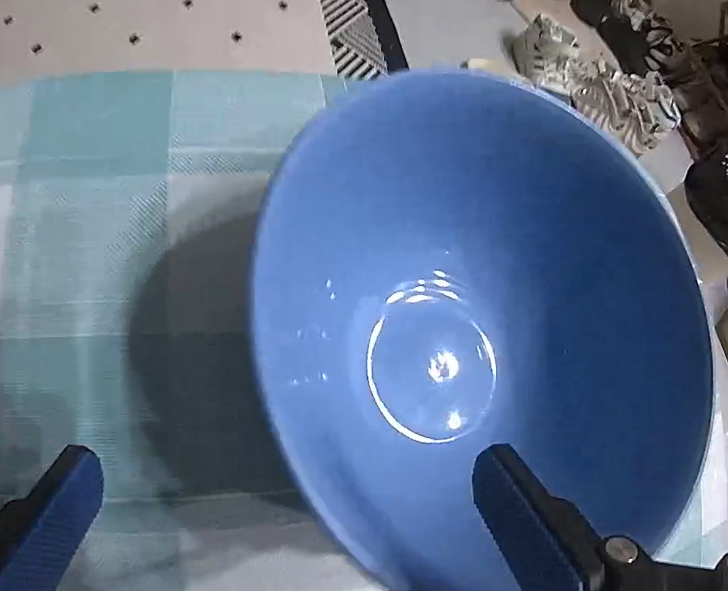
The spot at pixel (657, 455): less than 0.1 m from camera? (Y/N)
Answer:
N
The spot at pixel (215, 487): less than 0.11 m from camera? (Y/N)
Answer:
N
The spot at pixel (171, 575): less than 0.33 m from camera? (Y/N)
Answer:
Y
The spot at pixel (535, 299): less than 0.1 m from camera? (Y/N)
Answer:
N
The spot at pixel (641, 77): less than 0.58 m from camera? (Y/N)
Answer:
N
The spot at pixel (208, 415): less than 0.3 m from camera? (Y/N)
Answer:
Y
